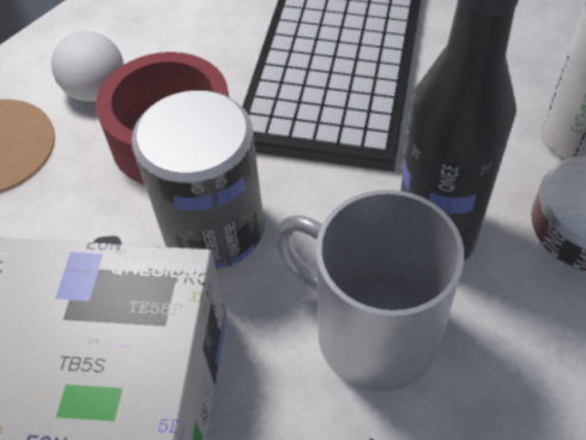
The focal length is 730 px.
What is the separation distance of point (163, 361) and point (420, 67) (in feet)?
1.19

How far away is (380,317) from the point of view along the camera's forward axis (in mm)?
379

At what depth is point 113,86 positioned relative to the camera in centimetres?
55.9

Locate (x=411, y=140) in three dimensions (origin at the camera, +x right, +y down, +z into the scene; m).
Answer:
(0.072, -0.048, 0.434)

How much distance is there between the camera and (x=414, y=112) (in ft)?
1.37

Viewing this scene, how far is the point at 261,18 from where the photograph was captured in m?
0.67

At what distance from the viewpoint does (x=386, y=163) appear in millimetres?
554

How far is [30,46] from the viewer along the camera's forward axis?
65.8 centimetres

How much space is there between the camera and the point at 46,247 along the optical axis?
434mm

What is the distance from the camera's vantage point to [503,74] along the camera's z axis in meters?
0.38

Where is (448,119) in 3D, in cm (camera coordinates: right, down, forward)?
(8.6, -5.5, 39.5)

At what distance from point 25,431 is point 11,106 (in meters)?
0.33

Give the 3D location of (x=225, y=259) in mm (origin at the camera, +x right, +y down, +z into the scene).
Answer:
(-46, 27, 508)

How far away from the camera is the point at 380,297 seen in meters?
0.50
